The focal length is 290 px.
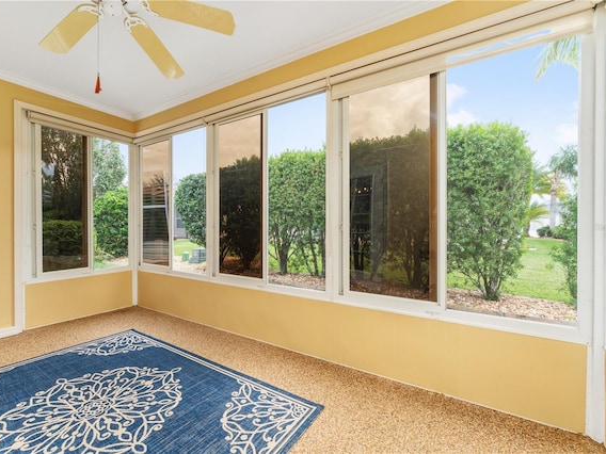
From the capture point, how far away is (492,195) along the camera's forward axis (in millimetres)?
2094

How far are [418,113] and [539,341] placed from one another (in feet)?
5.70

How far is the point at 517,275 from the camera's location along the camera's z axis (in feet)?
6.78

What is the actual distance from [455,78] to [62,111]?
14.2 feet

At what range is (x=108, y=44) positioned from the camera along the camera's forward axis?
8.48ft

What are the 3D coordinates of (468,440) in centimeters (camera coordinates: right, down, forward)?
(94, 122, 172)

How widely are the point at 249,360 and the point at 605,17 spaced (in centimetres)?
337

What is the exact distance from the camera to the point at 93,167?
154 inches

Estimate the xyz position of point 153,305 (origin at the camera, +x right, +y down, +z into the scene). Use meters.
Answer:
(-2.17, 1.13, 4.16)

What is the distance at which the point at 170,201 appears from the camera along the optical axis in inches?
159

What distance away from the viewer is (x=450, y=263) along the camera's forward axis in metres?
2.24

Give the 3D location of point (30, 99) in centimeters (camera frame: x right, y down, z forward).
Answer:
(-313, -146, 326)

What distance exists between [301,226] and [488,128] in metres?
1.69

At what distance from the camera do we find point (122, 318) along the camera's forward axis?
3761 millimetres

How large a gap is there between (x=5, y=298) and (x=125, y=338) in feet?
4.57

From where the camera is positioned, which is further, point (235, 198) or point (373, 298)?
point (235, 198)

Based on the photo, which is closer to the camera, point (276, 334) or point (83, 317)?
point (276, 334)

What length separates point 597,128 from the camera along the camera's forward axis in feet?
5.77

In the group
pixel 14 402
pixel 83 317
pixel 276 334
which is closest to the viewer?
pixel 14 402

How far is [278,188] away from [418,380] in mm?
2093

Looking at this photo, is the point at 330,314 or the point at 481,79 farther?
the point at 330,314

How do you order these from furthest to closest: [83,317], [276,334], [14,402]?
[83,317] > [276,334] > [14,402]

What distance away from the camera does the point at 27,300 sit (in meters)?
3.24
